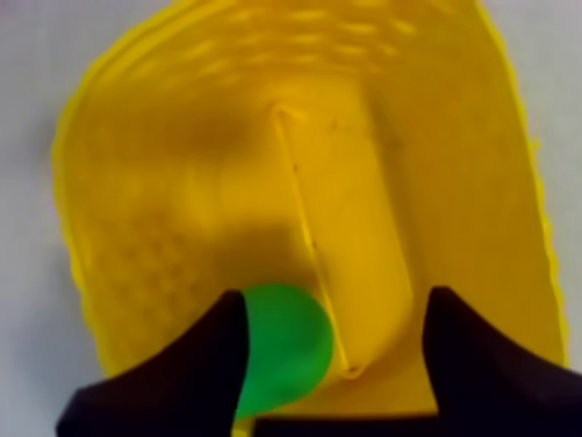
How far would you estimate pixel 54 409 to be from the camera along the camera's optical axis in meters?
0.289

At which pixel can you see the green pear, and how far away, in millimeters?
(280, 356), 197 millimeters

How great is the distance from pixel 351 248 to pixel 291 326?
0.069 meters

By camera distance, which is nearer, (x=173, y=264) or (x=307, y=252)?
(x=173, y=264)

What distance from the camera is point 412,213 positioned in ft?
0.813

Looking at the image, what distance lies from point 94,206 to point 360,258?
148 mm

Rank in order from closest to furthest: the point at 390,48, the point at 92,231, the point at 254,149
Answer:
the point at 92,231 < the point at 390,48 < the point at 254,149

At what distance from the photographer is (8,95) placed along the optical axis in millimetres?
279

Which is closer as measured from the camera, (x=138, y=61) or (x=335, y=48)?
(x=138, y=61)

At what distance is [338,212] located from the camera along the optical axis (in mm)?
251

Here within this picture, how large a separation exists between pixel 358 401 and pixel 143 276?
153 mm

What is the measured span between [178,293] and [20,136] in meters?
0.179

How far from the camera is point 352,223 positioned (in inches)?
9.92

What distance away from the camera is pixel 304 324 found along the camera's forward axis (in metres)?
0.207

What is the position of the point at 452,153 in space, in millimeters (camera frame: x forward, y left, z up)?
(205, -77, 31)

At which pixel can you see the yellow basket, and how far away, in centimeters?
(172, 174), 22.7 centimeters

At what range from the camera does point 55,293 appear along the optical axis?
0.928ft

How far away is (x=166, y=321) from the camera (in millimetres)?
213

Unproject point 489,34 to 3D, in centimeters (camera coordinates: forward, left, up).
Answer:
(14.9, -7.4, 7.1)
